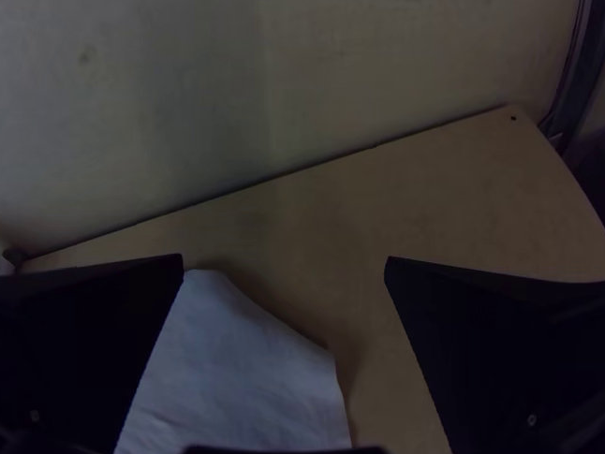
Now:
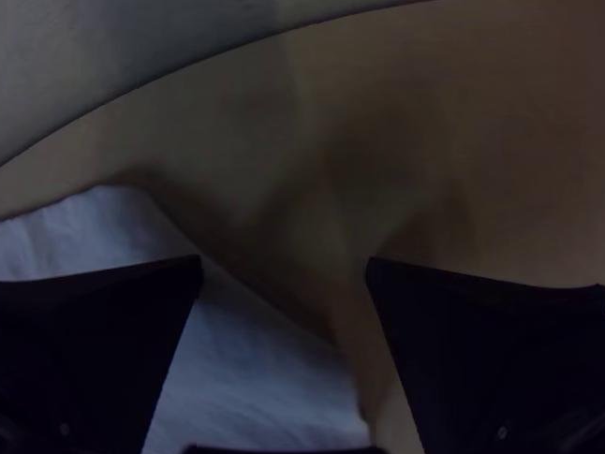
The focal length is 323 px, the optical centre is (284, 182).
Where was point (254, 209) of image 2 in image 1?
[252, 269]
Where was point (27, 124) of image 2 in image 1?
[108, 220]
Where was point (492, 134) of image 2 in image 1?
[370, 228]
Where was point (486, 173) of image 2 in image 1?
[364, 248]
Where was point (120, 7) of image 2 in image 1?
[183, 164]
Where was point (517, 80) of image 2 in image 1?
[390, 197]
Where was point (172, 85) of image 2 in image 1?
[210, 209]
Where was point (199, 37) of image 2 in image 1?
[225, 183]
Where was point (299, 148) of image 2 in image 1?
[274, 242]
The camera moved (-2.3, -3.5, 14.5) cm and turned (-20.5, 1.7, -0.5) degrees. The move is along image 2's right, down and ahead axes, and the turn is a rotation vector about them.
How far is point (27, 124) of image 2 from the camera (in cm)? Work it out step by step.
In image 1: (108, 220)
Lens distortion: too large to triangulate
Depth by eye ~ 18.6 cm
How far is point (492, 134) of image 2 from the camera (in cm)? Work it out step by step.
In image 1: (370, 228)
Lens distortion: too large to triangulate
Depth by eye ~ 11.3 cm
